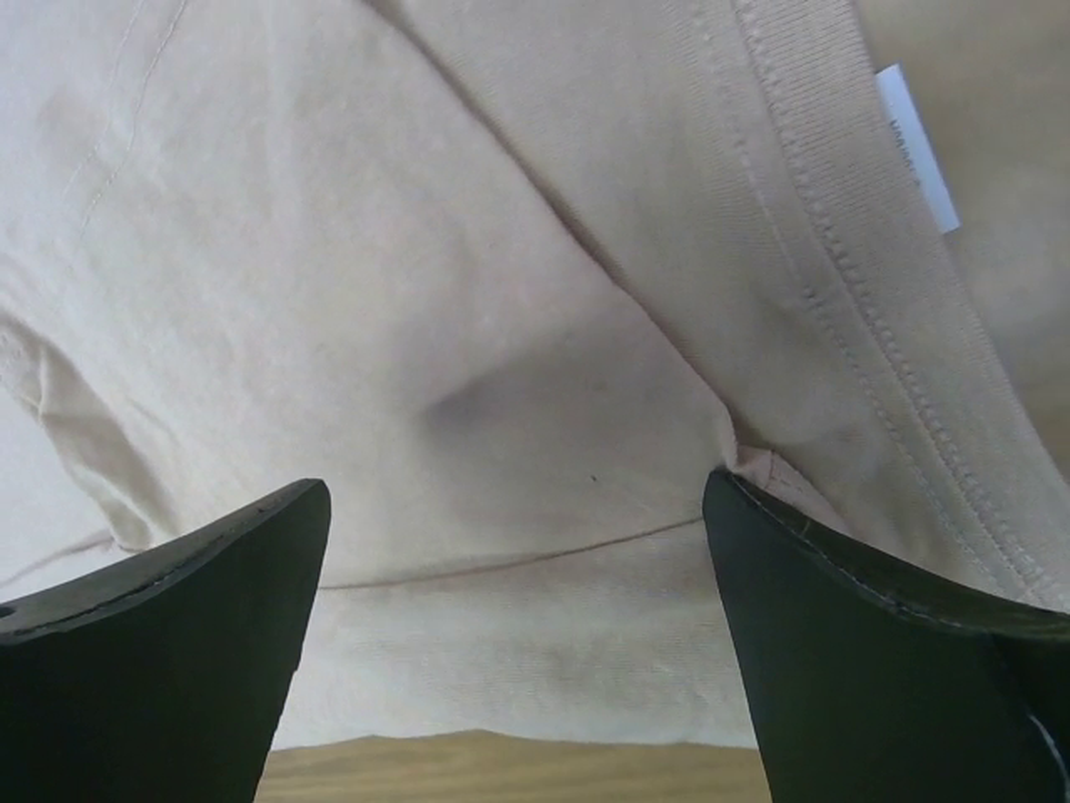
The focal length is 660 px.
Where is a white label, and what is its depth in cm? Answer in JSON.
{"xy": [917, 148], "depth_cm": 11.2}
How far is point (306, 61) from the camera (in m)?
0.142
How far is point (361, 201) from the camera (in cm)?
15.1
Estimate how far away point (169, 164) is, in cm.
16.4
